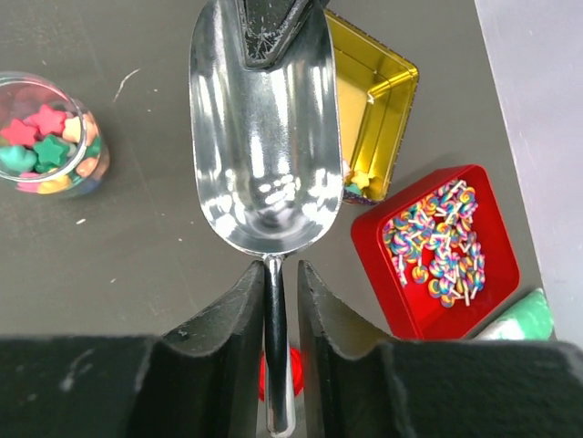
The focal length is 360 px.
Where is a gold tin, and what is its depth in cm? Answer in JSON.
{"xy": [377, 81], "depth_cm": 44.6}
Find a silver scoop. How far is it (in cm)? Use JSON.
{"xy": [266, 136], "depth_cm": 13.4}
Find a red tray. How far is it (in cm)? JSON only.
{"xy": [446, 324], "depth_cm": 47.1}
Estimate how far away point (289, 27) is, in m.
0.127
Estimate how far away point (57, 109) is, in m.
0.281
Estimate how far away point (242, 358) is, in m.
0.064
